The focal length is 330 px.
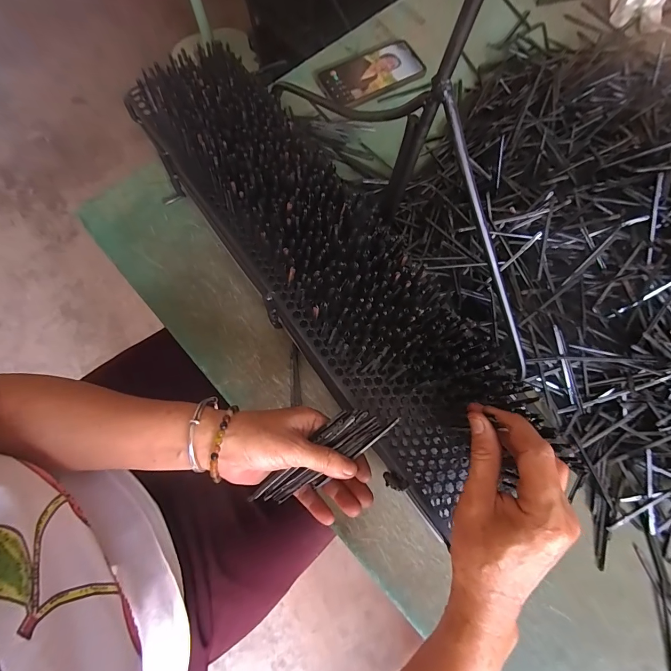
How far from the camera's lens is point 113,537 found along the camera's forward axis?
0.300m

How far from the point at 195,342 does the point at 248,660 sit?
35.97 inches

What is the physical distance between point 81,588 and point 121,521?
0.089 m

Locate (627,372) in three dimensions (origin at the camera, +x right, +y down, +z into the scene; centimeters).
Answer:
(31.4, 4.0, 35.7)

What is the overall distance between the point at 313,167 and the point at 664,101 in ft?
1.677

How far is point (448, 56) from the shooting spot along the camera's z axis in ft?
0.658

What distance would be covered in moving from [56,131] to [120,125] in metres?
0.247

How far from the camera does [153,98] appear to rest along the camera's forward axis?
369mm

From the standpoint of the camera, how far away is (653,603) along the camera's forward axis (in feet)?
1.121

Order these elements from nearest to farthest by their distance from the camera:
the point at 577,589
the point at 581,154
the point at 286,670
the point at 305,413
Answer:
the point at 305,413, the point at 577,589, the point at 581,154, the point at 286,670

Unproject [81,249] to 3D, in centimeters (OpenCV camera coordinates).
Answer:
(-85.9, -28.9, 112.0)

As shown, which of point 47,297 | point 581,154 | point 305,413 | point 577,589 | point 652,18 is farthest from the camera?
point 47,297

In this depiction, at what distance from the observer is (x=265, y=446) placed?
0.255m

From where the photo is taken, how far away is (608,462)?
36.5cm

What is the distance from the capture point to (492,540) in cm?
20.1

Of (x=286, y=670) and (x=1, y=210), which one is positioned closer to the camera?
(x=286, y=670)

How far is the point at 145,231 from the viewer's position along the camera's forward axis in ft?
1.441

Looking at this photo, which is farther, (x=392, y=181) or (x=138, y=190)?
(x=138, y=190)

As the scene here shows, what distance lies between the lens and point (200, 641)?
1.123ft

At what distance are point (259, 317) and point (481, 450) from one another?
0.289 metres

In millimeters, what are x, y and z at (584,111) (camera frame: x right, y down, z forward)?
(332, -300, 443)

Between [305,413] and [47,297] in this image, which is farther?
[47,297]
